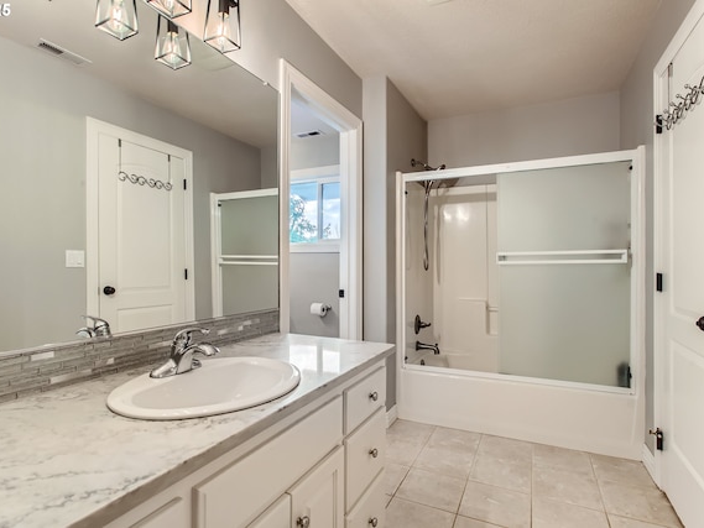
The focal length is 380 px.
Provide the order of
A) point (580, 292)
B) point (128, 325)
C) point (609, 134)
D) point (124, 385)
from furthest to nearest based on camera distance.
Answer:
point (609, 134) → point (580, 292) → point (128, 325) → point (124, 385)

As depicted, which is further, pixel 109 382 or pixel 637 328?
pixel 637 328

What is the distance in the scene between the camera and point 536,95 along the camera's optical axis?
9.84ft

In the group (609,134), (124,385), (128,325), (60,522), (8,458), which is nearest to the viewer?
(60,522)

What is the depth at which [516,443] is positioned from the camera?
2.40 m

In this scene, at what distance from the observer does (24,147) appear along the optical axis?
944 millimetres

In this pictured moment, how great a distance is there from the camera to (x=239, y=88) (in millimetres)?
1617

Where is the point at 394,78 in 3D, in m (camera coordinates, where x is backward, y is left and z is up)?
(-2.67, -0.29, 1.30)

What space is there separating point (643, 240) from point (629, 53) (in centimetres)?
119

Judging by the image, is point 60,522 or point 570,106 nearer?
point 60,522

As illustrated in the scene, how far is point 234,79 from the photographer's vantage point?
62.4 inches

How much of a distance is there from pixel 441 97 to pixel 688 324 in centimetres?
222

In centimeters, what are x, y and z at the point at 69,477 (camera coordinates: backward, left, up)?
(-57, 42, -32)

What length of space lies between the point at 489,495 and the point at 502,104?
9.29ft

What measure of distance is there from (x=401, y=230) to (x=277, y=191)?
4.15ft

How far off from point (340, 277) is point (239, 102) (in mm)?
1305

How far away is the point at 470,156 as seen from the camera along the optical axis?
337cm

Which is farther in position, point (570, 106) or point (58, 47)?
point (570, 106)

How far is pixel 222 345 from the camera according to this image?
1505mm

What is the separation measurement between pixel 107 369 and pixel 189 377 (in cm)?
24

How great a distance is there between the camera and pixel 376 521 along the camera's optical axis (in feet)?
4.54

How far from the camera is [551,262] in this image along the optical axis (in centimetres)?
250

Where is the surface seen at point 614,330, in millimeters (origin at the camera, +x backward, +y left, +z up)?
(-2318, -1588, -404)
